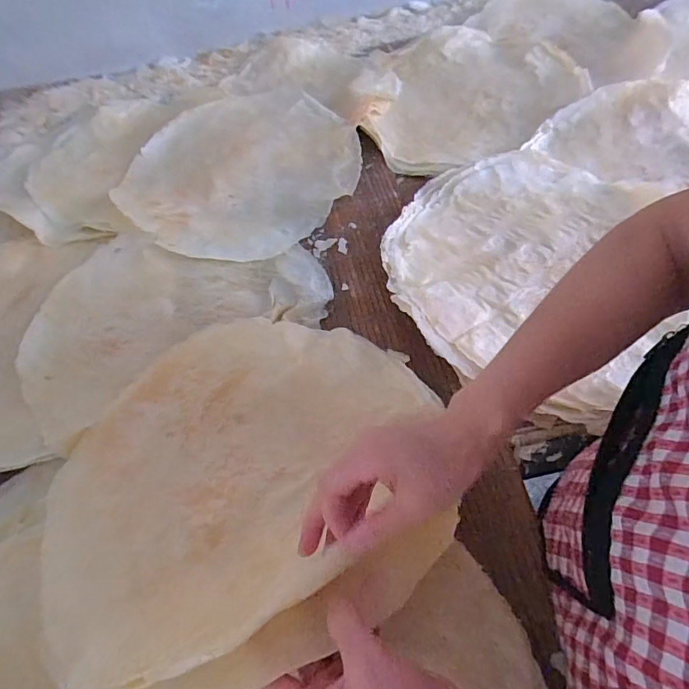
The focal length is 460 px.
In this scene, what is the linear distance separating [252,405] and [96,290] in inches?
10.61

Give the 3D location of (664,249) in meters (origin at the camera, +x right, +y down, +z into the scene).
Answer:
(0.213, -0.063, 0.304)

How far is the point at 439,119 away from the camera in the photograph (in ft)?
2.360

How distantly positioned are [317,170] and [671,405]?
0.540 m

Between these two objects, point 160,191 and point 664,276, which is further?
point 160,191

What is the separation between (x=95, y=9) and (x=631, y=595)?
3.334 ft

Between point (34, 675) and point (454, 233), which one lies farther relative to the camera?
point (454, 233)

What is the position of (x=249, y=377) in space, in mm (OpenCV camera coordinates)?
(-99, 35, 475)

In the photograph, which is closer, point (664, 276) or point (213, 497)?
point (664, 276)

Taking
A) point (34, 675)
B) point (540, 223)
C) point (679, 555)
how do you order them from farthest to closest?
point (540, 223) > point (34, 675) > point (679, 555)

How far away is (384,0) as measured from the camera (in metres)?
0.835

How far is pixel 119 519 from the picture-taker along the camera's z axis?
402 millimetres

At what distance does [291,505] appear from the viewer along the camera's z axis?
40.3cm

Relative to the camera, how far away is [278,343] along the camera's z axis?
1.614ft

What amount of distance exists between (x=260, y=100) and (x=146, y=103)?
244 millimetres

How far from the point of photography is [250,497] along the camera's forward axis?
0.412 meters

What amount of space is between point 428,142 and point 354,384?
42.6 cm

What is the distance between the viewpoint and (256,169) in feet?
2.170

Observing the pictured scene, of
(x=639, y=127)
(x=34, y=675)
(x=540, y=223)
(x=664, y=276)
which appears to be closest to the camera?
(x=664, y=276)

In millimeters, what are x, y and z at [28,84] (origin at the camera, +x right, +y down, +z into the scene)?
(-566, -466, 818)

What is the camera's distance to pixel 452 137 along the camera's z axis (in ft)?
2.280

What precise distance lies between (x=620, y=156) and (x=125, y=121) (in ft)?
2.542

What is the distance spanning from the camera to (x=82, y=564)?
382 mm
